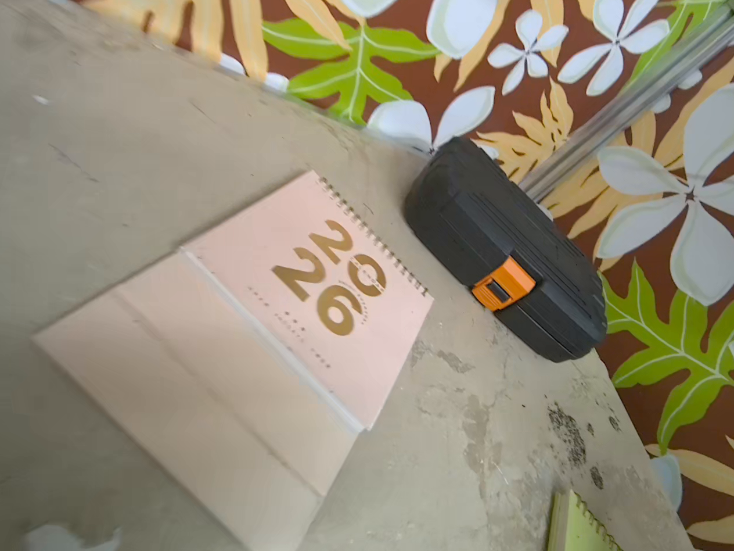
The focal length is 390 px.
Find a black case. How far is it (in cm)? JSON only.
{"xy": [472, 217], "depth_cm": 36.6}
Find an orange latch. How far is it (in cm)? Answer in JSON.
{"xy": [507, 282], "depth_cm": 37.5}
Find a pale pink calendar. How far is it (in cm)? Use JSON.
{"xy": [294, 256], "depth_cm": 28.2}
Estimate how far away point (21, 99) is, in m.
0.226
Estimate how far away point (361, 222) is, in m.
0.348
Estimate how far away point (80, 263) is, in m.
0.199
